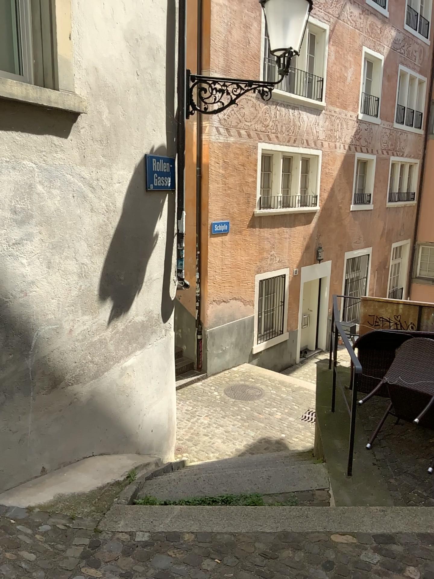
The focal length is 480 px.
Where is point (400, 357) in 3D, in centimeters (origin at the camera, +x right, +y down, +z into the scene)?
(155, 59, 409)

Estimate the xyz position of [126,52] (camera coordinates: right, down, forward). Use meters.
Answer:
(-0.70, -1.80, 3.68)

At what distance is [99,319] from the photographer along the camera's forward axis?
3.79 m

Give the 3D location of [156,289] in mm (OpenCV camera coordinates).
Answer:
(-587, 16, 4566)

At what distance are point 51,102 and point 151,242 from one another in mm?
1662

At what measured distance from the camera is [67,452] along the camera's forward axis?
142 inches

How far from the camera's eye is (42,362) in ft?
10.7

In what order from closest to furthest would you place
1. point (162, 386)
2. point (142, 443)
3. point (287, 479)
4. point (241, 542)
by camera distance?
1. point (241, 542)
2. point (287, 479)
3. point (142, 443)
4. point (162, 386)

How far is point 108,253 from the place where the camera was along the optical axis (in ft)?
12.5

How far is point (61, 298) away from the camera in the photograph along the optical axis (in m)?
3.33

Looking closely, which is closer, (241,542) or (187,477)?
(241,542)

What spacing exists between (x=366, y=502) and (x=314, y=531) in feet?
1.83

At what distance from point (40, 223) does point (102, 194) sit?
2.20 ft

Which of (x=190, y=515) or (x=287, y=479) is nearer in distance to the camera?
(x=190, y=515)

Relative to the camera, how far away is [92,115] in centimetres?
341

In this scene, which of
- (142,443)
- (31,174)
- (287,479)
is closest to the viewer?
(31,174)

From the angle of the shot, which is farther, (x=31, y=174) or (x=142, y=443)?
(x=142, y=443)

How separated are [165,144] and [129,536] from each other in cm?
315

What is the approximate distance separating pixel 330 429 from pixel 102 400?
2.05 m

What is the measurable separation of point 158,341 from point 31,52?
2.69 metres

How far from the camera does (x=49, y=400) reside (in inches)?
133

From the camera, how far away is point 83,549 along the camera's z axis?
2.58 m

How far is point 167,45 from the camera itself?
435cm
